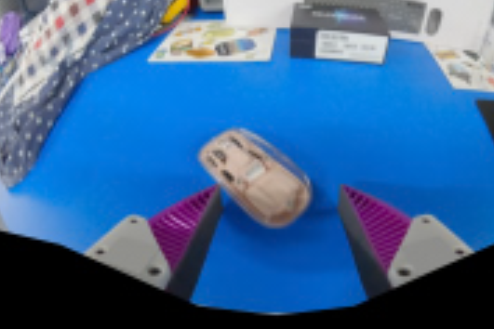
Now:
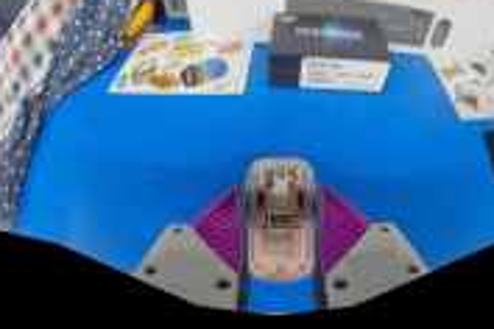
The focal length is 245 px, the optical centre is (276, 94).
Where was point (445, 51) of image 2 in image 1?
[439, 39]
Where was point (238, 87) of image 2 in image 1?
[265, 56]
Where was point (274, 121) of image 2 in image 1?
[294, 79]
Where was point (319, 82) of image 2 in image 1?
[331, 52]
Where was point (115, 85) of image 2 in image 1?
[155, 55]
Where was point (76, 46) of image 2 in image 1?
[120, 21]
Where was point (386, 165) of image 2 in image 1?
[387, 113]
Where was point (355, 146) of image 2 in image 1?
[361, 98]
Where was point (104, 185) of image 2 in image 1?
[140, 126]
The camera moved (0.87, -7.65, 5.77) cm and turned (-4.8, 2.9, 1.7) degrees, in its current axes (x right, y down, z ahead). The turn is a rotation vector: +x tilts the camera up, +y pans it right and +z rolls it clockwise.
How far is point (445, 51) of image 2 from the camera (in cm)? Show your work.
Same point in image 1: (439, 39)
Lens distortion: too large to triangulate
Depth by eye ~ 33.4 cm
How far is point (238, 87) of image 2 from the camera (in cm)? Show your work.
Same point in image 1: (265, 56)
Lens distortion: small
Corrected for the turn = (265, 56) rotated by (4.8, -2.9, -1.7) degrees = (251, 35)
Shift in y = 35 - 87 = -52 px
Pixels from centre = 35 - 94 = -59 px
Depth = (focal length * move down - pixels from centre * move ahead) / shift = (245 * (-7.65) - (-59) * 5.77) / (-52) = (-1874.25 - (-340.43)) / (-52) = -1533.82 / (-52) = 29.5 cm
